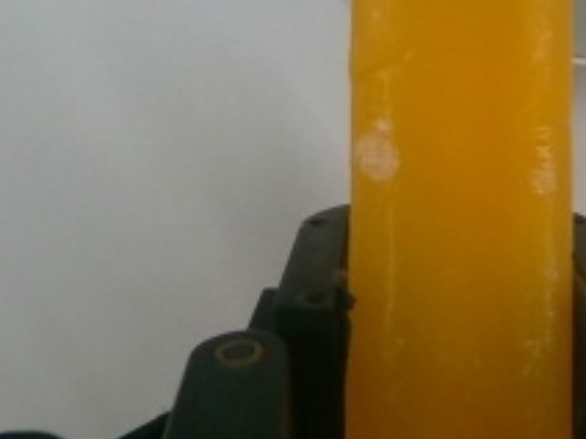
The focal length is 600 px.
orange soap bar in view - True
